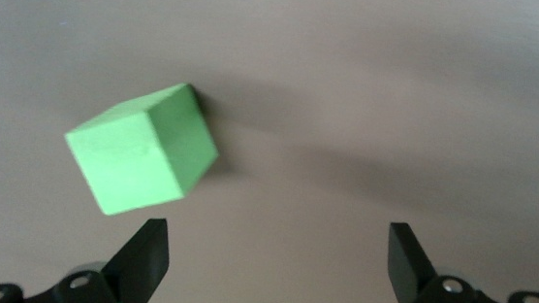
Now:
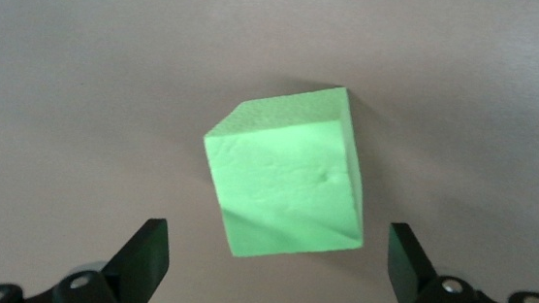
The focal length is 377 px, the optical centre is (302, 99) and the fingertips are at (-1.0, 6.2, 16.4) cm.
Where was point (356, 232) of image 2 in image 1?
[175, 186]
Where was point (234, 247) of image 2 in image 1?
[104, 207]
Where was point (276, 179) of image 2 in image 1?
[116, 157]
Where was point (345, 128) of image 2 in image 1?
[160, 115]
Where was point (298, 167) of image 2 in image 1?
[127, 147]
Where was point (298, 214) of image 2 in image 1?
[135, 178]
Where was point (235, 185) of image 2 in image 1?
[92, 165]
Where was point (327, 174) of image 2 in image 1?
[146, 149]
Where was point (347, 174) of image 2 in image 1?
[159, 147]
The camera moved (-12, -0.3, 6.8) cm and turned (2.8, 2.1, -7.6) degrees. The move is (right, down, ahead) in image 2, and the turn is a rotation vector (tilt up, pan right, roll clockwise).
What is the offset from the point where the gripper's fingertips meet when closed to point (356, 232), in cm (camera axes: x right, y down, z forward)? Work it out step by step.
Match in image 1: (175, 186)
Lens distortion: small
Corrected for the turn = (175, 186) rotated by (-2.8, -2.1, 7.6) degrees = (146, 188)
Shift in x = 146 - 356 = -210 px
Pixels from centre = 146 - 302 = -156 px
Depth = (focal length * move right - pixels from centre * move ahead) / shift = (377 * (-12) - (-156) * 6.8) / (-210) = (-4524 - (-1060.8)) / (-210) = -3463.2 / (-210) = 16.5 cm
Right of the camera = (x - centre x) * depth / focal length = (356 - 302) * 16.5 / 377 = 2.4 cm
Down from the camera = (y - centre y) * depth / focal length = (232 - 99) * 16.5 / 377 = 5.8 cm
Offset = (right, down, depth) - fingertips = (2.4, 5.8, 16.5) - (-1.0, 6.2, 16.4) = (3.4, -0.4, 0.1) cm
If I closed now, would that point be between the fingertips? maybe
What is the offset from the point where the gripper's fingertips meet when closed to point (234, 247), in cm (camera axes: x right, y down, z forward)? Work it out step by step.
Match in image 1: (104, 207)
Lens distortion: small
Corrected for the turn = (104, 207) rotated by (-2.8, -2.1, 7.6) degrees = (69, 200)
Shift in x = 69 - 234 = -165 px
Pixels from centre = 69 - 302 = -233 px
Depth = (focal length * move right - pixels from centre * move ahead) / shift = (377 * (-12) - (-233) * 6.8) / (-165) = (-4524 - (-1584.4)) / (-165) = -2939.6 / (-165) = 17.8 cm
Right of the camera = (x - centre x) * depth / focal length = (234 - 302) * 17.8 / 377 = -3.2 cm
Down from the camera = (y - centre y) * depth / focal length = (247 - 99) * 17.8 / 377 = 7.0 cm
Offset = (right, down, depth) - fingertips = (-3.2, 7.0, 17.8) - (-1.0, 6.2, 16.4) = (-2.2, 0.8, 1.4) cm
If I closed now, would that point be between the fingertips? maybe
